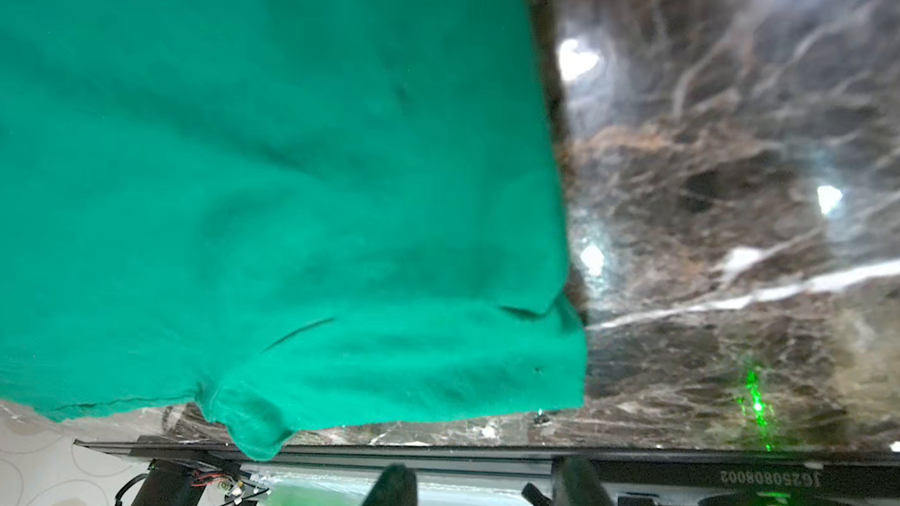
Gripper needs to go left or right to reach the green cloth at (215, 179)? left
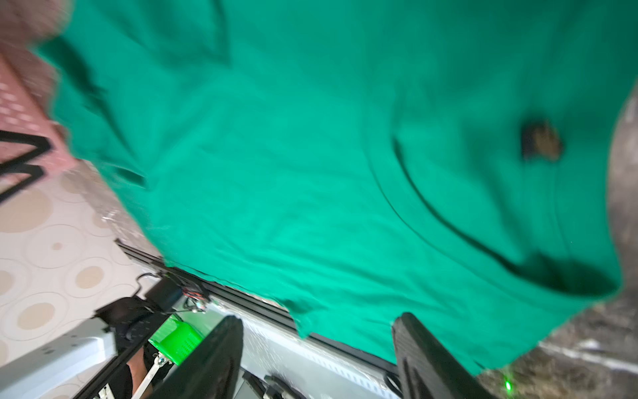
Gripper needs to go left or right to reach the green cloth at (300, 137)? left
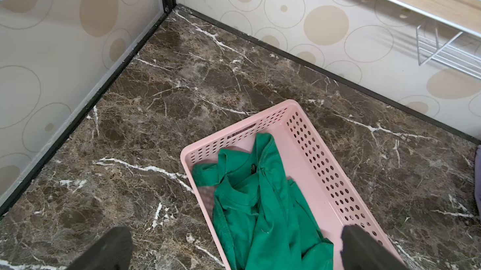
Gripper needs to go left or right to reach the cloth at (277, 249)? right
